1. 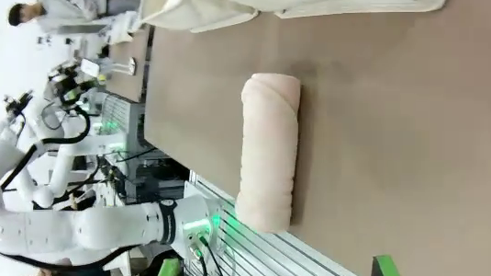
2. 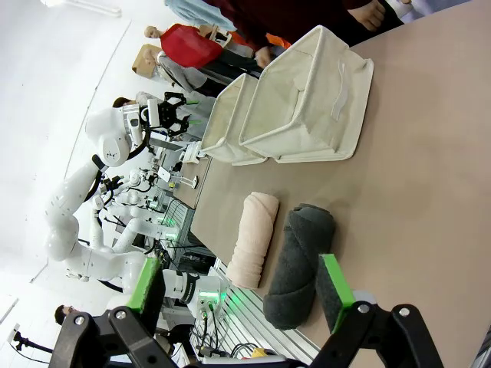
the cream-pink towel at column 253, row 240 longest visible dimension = 21.2 centimeters
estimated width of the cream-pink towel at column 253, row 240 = 7.3 centimeters
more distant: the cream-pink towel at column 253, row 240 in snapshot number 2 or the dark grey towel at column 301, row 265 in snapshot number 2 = the cream-pink towel
